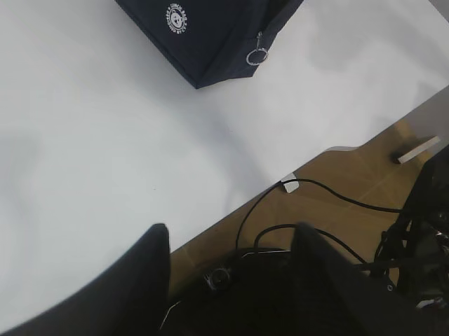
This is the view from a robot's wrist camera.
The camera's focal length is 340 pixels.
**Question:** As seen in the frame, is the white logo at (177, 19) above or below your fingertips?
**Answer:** above

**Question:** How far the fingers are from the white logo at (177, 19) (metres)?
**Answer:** 0.358 m

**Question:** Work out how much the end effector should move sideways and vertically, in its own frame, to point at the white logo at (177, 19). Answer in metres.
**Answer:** 0.062 m to the left, 0.077 m up

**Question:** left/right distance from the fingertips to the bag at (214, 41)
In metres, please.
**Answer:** 0.017 m to the left

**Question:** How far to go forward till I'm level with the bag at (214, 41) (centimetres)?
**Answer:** 32.2 cm

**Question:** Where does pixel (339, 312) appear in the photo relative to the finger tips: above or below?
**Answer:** below

